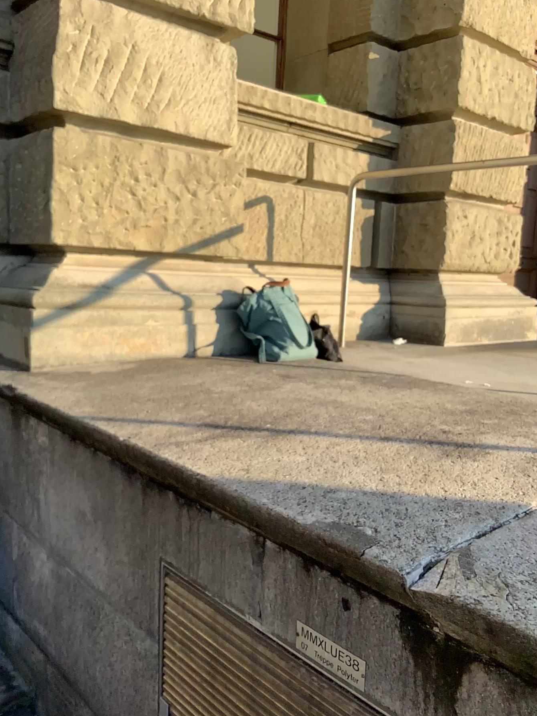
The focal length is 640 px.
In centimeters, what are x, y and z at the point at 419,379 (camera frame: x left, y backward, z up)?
(-58, -248, -8)

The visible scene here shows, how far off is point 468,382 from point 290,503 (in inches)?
58.5

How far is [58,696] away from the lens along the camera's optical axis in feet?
7.70

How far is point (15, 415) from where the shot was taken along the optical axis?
2464mm

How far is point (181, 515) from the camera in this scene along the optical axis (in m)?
1.62

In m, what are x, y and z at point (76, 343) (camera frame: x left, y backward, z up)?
(0.74, -2.48, 0.06)

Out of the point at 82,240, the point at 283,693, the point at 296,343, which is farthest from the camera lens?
the point at 296,343

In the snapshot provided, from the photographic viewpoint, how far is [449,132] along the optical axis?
4266mm

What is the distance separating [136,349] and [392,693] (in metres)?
1.79

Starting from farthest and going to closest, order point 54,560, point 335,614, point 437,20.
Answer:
point 437,20
point 54,560
point 335,614

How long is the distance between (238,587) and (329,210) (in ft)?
10.1

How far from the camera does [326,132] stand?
402 centimetres

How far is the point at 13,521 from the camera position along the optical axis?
2.61 m

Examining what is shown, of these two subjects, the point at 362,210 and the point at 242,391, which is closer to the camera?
the point at 242,391

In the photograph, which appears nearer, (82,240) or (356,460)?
(356,460)

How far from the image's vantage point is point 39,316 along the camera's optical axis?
241cm

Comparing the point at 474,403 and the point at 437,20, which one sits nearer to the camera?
the point at 474,403

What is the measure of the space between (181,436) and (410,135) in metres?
3.49

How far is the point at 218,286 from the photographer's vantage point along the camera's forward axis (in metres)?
3.08

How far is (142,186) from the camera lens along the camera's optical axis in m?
2.73

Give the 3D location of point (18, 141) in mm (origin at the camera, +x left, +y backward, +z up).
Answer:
(1032, -2651, 895)

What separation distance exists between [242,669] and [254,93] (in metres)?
3.06

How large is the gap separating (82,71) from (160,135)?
408mm
